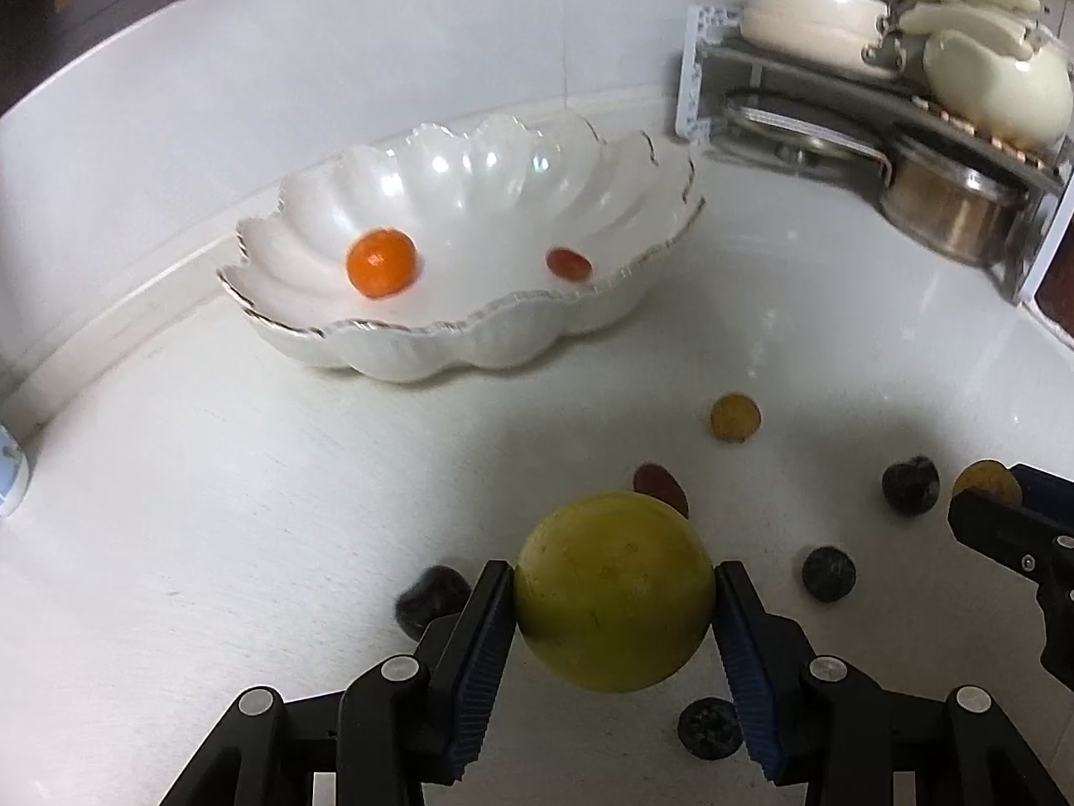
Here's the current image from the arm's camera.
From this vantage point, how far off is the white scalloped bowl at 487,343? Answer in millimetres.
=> approximately 201 mm
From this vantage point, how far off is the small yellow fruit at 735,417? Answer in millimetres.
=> approximately 223 mm
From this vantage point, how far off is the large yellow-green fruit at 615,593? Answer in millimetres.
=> approximately 95 mm
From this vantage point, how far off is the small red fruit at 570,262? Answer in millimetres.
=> approximately 290 mm
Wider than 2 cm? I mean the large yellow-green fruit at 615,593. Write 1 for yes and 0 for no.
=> 1
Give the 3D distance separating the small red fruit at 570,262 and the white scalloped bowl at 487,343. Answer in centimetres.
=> approximately 11.5 cm
